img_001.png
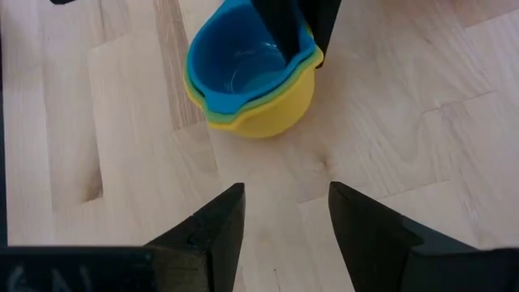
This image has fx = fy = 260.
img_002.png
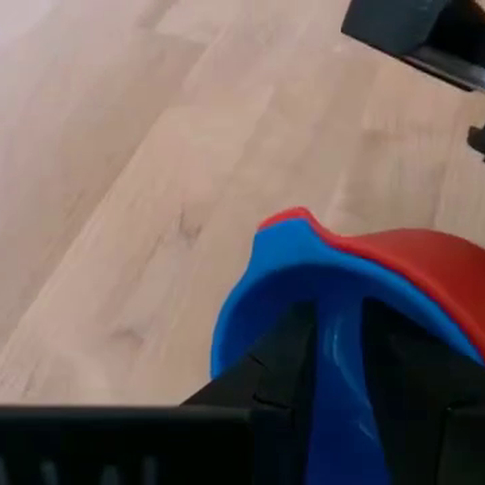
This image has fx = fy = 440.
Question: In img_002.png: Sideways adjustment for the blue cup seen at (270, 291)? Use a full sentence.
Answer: I need to move sideways to line up with the blue cup seen at (270, 291), and the move is 1.8 centimetres to the left.

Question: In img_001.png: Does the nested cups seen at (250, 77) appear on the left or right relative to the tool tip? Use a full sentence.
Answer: To line up with the nested cups seen at (250, 77), the gripper must shift left.

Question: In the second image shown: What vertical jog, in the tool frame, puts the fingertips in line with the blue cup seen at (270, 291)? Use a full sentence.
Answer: To bring the jaws onto the blue cup seen at (270, 291) vertically in the wrist view, the gripper should travel 0.8 centimetres up.

